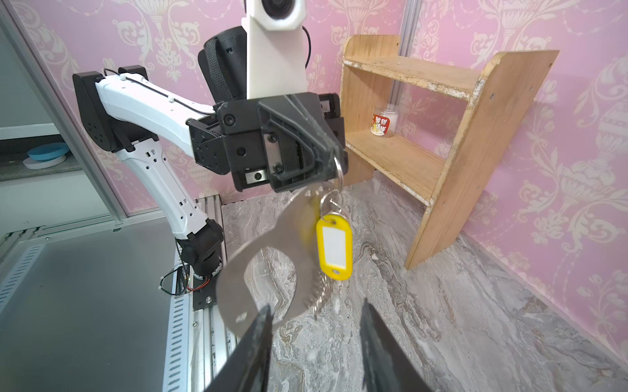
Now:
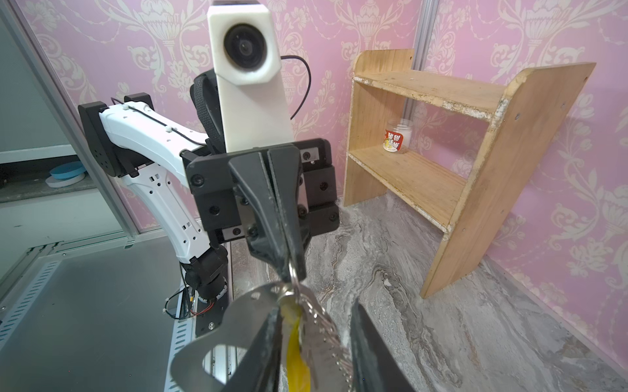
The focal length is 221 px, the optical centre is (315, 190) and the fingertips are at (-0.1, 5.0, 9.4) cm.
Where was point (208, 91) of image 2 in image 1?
[219, 54]
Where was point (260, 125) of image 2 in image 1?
[281, 75]
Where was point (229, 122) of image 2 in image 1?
[254, 71]
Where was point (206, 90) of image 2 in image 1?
[218, 53]
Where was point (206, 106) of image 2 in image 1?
[218, 67]
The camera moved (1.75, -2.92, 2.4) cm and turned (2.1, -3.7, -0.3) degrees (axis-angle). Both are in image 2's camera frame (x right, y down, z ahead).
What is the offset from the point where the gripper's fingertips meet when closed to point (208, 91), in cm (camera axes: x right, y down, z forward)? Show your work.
In image 1: (219, 54)
Lens distortion: small
Corrected for the turn = (219, 54) rotated by (-2.1, 3.7, 0.3) degrees = (238, 68)
Shift in x = 238 - 208 = 30 px
Pixels from centre = 238 - 315 = -77 px
Depth = (focal length * move right - pixels from centre * move ahead) / shift = (221 * 1.75 - (-77) * 2.4) / 30 = (386.75 - (-184.8)) / 30 = 571.55 / 30 = 19.1 cm
Right of the camera ≈ -9.3 cm
Down from the camera ≈ -8.1 cm
Offset = (right, down, depth) - fingertips = (-9.3, -8.1, 19.1) - (-0.1, 5.0, 9.4) = (-9.2, -13.1, 9.7) cm
Between the fingers? no
